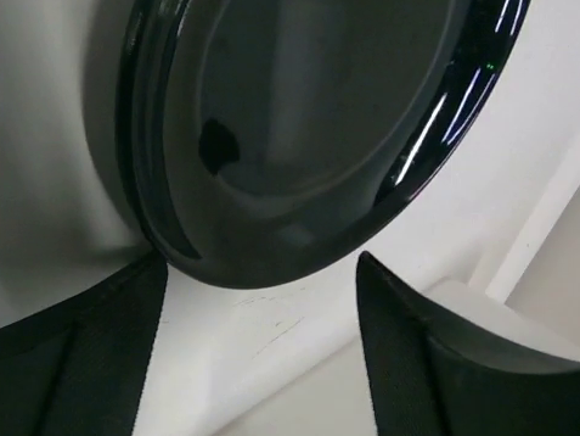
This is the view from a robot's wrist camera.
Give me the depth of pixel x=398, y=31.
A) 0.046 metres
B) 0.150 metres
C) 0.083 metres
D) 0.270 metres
B)
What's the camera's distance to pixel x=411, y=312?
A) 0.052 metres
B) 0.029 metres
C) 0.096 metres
C)
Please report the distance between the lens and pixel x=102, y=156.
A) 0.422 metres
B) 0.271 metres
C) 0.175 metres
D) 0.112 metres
D)
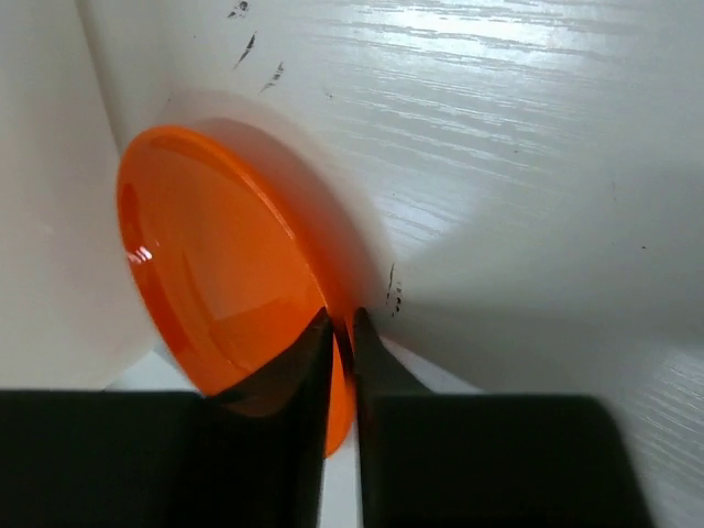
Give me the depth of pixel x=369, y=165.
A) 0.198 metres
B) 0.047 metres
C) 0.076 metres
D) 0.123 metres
D)
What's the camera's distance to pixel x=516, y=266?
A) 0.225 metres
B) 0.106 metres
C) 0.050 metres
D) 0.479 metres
B)
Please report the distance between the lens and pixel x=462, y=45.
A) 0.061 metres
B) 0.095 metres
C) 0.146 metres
B)
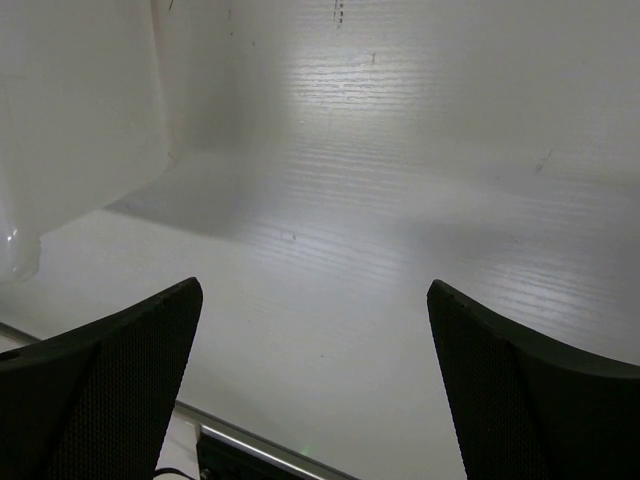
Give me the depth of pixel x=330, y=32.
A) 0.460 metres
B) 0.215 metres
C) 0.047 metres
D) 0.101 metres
B)
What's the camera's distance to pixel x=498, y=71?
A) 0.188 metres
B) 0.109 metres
A)
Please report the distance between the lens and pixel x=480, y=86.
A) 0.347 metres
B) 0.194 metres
B)
